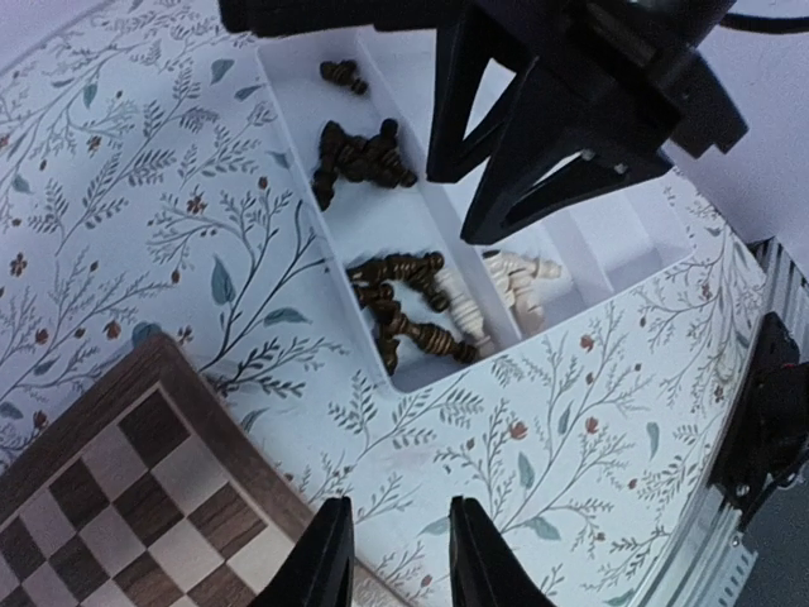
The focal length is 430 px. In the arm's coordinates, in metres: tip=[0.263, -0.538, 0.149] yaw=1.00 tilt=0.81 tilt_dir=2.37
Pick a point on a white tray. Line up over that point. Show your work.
White tray: at (613, 240)
Spot straight below the gripper: (349, 475)
Error right in the picture ≈ 0.201 m
Error up in the picture ≈ 0.165 m
Picture right, in the arm's axes = (cos(yaw), sin(yaw)) = (cos(1.00), sin(1.00)) = (0.540, 0.841)
Picture up, in the arm's axes = (-sin(yaw), cos(yaw)) = (-0.841, 0.540)
Move = error right × picture right + error up × picture up = 0.201 × (0.540, 0.841) + 0.165 × (-0.841, 0.540) = (-0.030, 0.258) m
Goal = tip + move = (0.263, -0.538) + (-0.030, 0.258) = (0.233, -0.280) m
Distance to move = √((-0.030)² + 0.258²) = 0.260 m
Lined up before moving (within 0.02 m)? 0.260 ≥ 0.02, so no
